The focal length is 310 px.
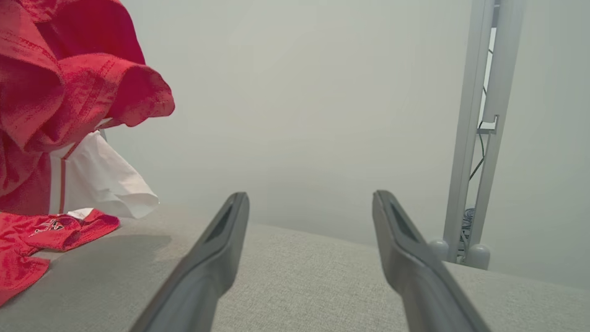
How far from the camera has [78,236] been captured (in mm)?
436

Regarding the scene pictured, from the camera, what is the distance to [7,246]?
0.37 m

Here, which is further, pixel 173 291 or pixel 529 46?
pixel 529 46

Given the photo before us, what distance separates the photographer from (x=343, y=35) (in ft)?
1.90

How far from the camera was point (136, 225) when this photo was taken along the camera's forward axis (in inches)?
18.78

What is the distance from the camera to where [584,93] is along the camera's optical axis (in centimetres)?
44.7

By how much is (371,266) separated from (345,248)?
0.05m

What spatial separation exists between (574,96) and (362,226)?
1.436 ft

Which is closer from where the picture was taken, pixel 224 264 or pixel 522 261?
pixel 224 264

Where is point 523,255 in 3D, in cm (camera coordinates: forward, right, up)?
(55.0, 43.4, -17.0)

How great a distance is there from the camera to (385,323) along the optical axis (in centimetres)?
25.7

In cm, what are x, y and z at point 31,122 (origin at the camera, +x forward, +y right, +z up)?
(22.2, -18.9, 3.1)

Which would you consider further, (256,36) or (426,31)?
(256,36)

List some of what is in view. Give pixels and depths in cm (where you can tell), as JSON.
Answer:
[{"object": "metal post", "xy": [477, 80], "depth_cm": 51.1}, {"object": "table", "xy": [312, 298], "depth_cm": 29.0}, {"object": "garment", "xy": [34, 49]}]

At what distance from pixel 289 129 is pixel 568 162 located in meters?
0.52

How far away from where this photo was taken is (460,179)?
56.5cm

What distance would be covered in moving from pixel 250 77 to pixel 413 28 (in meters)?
0.35

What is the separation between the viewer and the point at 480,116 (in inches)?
20.76
